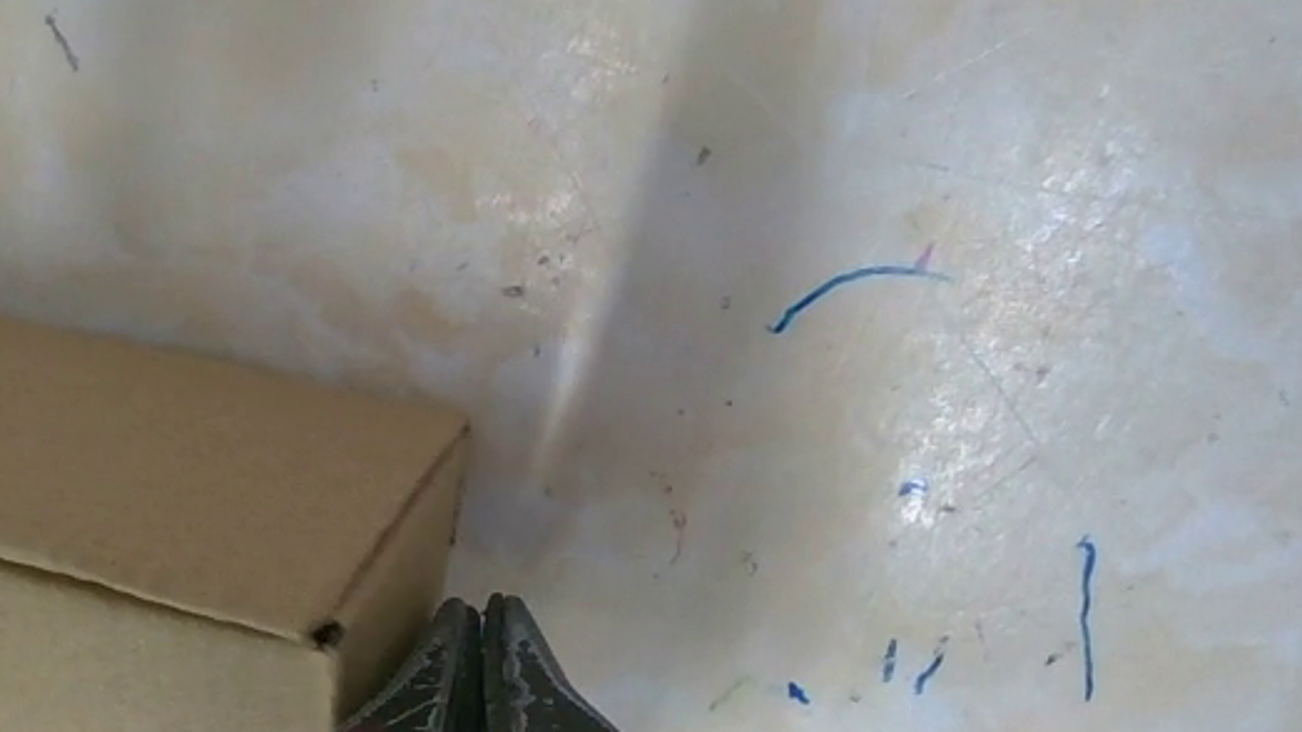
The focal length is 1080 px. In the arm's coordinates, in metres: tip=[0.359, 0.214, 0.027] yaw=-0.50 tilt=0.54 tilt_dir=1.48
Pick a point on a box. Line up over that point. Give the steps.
Box: pixel (11, 568)
Spot straight below the gripper: (500, 587)
Error right in the picture ≈ -0.039 m
Error up in the picture ≈ 0.024 m
Picture right, in the arm's axes = (cos(yaw), sin(yaw)) = (cos(-0.50), sin(-0.50)) = (0.878, -0.479)
Picture up, in the arm's axes = (-sin(yaw), cos(yaw)) = (0.479, 0.878)
Move = error right * picture right + error up * picture up = -0.039 * (0.878, -0.479) + 0.024 * (0.479, 0.878) = (-0.023, 0.040) m
Goal = tip + move = (0.359, 0.214) + (-0.023, 0.040) = (0.336, 0.254) m
Length of the move = sqrt((-0.023)^2 + 0.040^2) = 0.046 m
Already lined up (within 0.02 m)? 0.046 >= 0.02, so no
